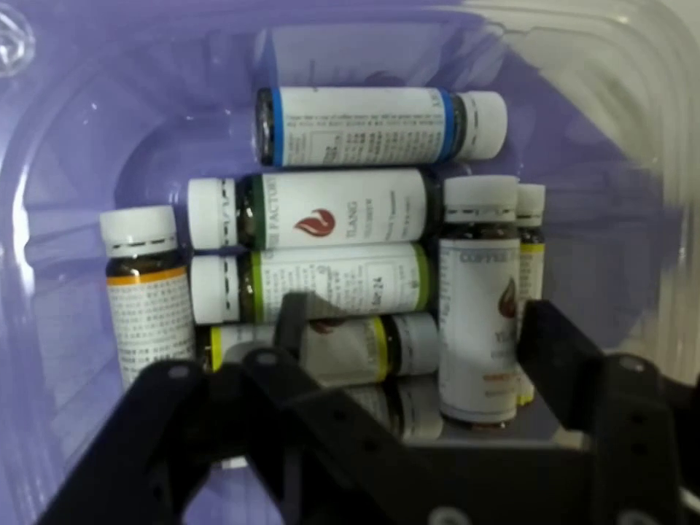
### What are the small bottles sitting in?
A clear plastic container

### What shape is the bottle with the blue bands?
Cylindrical

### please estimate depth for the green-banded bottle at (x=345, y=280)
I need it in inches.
Approximately 6.8 in

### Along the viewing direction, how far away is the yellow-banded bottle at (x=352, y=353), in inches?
Approximately 6.9 in

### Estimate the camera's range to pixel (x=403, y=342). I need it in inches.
Approximately 7.1 in

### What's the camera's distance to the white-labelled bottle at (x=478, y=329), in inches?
Approximately 6.7 in

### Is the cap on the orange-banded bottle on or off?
The cap is on, so the bottle is closed.

